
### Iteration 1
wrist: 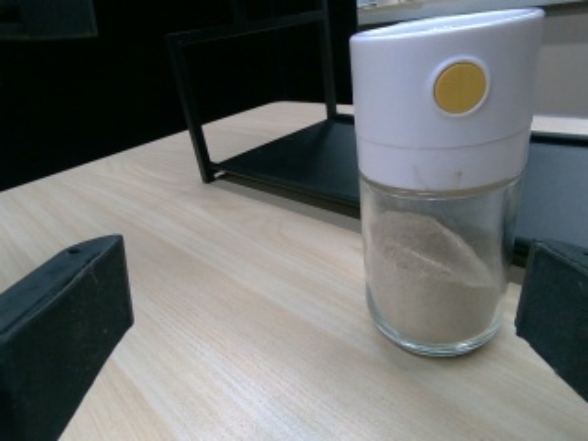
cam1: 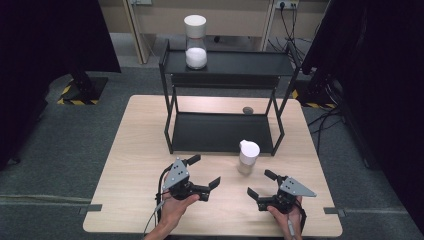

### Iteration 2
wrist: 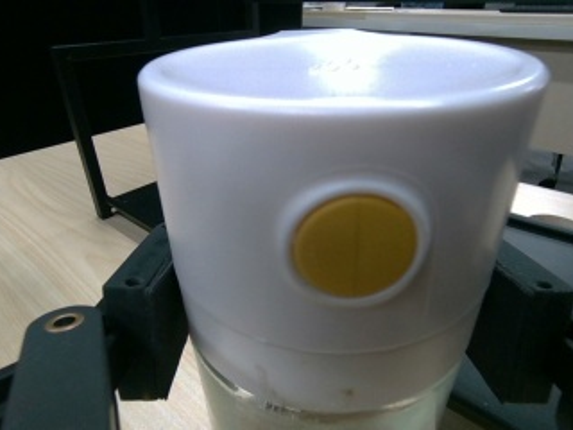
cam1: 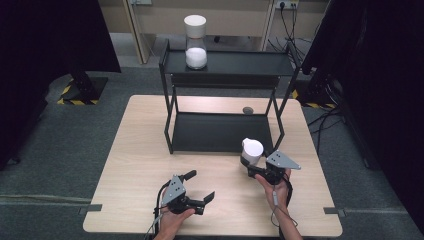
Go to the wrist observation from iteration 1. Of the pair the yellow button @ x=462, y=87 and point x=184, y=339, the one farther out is point x=184, y=339.
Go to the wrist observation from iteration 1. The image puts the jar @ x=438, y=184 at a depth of 12.8 cm.
